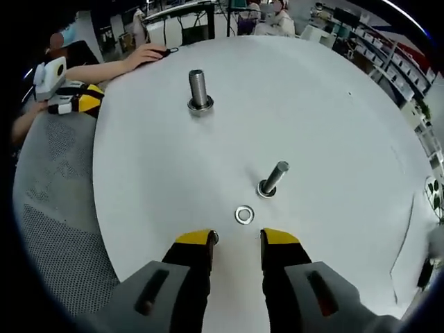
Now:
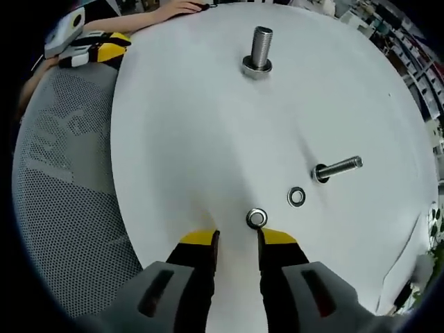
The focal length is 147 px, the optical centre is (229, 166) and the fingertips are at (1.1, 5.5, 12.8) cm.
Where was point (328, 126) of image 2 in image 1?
[272, 143]
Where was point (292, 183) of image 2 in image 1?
[238, 202]
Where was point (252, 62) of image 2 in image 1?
[195, 103]
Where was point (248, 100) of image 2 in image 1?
[194, 137]
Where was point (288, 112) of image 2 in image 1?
[229, 139]
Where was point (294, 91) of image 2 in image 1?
[236, 119]
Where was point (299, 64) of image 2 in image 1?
[243, 92]
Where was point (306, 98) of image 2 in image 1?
[249, 122]
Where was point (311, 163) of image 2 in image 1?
[256, 181]
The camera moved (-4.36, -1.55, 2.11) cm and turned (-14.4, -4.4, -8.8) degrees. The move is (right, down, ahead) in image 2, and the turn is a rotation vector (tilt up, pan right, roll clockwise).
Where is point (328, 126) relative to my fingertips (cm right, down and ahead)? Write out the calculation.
Same point in image 1: (272, 143)
Lens distortion: too large to triangulate
Estimated depth ≈ 14.6 cm
Right of the camera ≈ 12.1 cm
Down from the camera ≈ -4.8 cm
Offset = (right, down, depth) − fingertips = (12.1, -4.8, 14.6) − (1.1, 5.5, 12.8) = (11.0, -10.3, 1.8) cm
Between the fingers? no
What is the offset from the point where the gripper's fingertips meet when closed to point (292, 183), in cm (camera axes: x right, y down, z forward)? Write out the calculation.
Same point in image 1: (238, 202)
Lens distortion: too large to triangulate
Estimated depth ≈ 13.3 cm
Right of the camera ≈ 6.1 cm
Down from the camera ≈ 1.7 cm
Offset = (right, down, depth) − fingertips = (6.1, 1.7, 13.3) − (1.1, 5.5, 12.8) = (5.0, -3.8, 0.5) cm
Between the fingers? no
